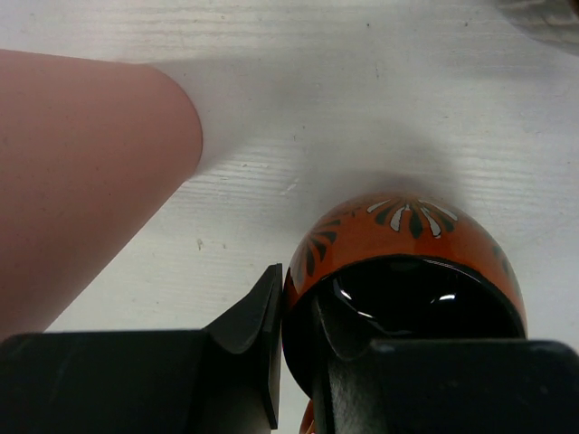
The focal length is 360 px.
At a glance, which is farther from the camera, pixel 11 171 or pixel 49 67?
pixel 49 67

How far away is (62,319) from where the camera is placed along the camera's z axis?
0.255 m

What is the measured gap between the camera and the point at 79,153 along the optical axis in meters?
0.088

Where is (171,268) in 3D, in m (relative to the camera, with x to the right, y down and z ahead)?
(-0.074, 0.028, 0.211)

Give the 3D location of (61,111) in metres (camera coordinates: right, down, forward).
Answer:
(-0.059, -0.028, 0.088)

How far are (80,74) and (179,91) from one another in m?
0.057

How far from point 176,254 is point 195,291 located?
2.7cm

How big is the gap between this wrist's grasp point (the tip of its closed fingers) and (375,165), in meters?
0.057

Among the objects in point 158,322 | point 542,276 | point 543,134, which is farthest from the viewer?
point 158,322

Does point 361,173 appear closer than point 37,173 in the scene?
No

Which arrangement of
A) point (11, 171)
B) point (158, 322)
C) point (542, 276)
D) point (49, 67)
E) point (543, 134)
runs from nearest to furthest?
point (11, 171) → point (49, 67) → point (543, 134) → point (542, 276) → point (158, 322)

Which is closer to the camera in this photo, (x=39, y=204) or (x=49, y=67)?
(x=39, y=204)

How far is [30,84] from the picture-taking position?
0.085m

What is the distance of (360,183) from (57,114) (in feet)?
0.384

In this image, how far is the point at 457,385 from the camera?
0.101ft

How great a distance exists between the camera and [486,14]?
125mm

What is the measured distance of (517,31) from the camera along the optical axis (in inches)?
4.94

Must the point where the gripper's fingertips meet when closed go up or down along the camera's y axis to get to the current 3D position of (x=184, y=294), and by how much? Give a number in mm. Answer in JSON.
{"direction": "down", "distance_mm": 26}

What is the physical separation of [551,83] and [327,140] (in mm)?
86

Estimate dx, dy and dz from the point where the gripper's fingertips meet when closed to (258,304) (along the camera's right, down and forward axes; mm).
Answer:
(-9, 4, -52)

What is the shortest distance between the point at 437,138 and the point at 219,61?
0.098 meters

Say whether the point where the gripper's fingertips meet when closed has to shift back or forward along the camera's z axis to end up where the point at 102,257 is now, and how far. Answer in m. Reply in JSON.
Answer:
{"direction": "back", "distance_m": 0.047}

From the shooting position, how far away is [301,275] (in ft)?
0.369

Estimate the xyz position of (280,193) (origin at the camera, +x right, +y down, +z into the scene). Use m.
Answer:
(-0.008, -0.014, 0.174)

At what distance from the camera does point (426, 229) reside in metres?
0.105

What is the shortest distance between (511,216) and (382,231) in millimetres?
86

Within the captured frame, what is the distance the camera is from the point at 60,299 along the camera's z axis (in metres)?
0.087
